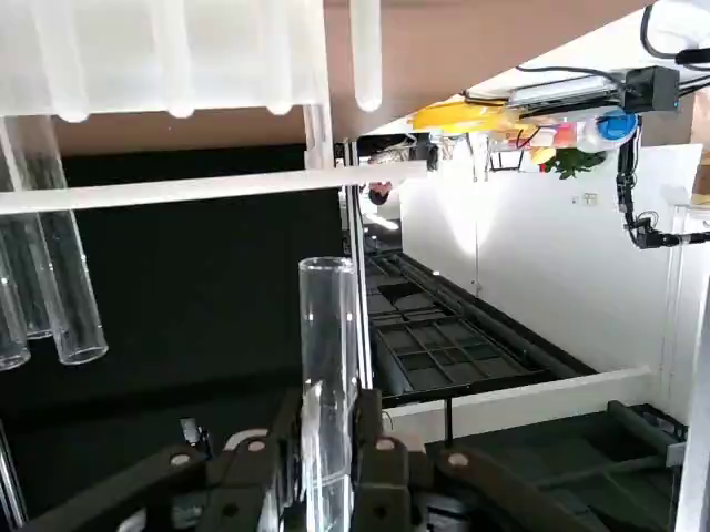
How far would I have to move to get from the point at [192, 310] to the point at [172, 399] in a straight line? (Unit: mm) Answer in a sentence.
The straight-line distance between the point at [192, 310] and the point at [172, 399] is 302 mm.
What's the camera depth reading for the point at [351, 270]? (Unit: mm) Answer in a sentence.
Looking through the camera, the point at [351, 270] is about 139 mm away.
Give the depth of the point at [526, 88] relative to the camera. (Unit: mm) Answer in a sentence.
The distance between the lens and the point at [526, 88] is 601 mm.
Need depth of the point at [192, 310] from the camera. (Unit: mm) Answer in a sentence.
Relative to the camera, the point at [192, 310] sits at a depth of 1346 mm.
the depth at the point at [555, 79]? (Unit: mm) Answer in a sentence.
Measured from the camera, the point at [555, 79] is 550 mm away.
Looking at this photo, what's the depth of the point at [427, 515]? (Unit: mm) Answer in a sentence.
The camera sees the point at [427, 515] at a depth of 99 mm.
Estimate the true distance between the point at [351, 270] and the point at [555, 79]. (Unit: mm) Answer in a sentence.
The distance from the point at [351, 270] to the point at [555, 79] is 545 mm.
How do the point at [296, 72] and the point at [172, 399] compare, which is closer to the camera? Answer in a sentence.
Measured from the camera, the closer of the point at [296, 72] and the point at [172, 399] is the point at [296, 72].
